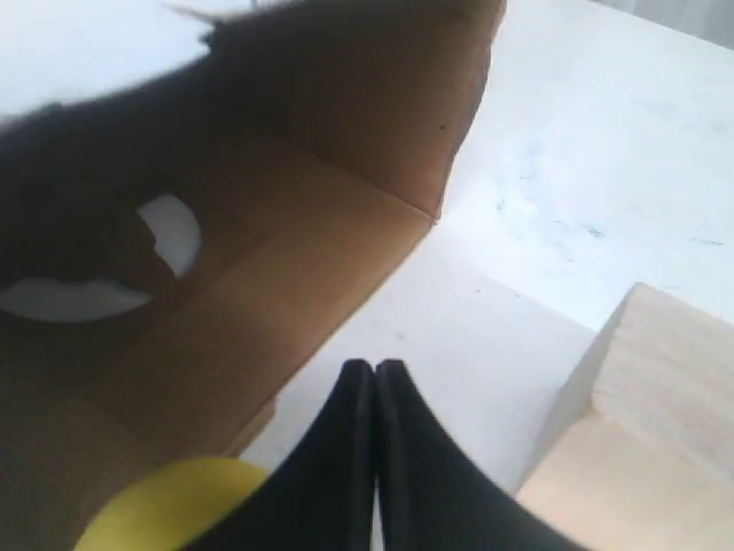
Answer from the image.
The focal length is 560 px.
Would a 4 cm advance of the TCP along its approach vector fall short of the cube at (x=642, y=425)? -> no
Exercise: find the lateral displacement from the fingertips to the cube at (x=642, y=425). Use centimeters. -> 6.9 to the right
